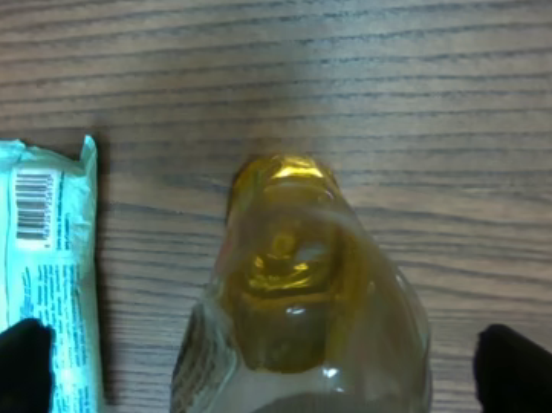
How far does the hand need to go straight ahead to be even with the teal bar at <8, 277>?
Still 75 millimeters.

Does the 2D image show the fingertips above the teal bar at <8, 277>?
No.

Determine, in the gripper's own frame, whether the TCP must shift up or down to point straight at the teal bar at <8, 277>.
It's down.

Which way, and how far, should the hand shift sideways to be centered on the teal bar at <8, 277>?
About 99 millimeters left, I think.

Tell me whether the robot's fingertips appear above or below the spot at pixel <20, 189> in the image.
The robot's fingertips appear below the spot at pixel <20, 189> in the image.

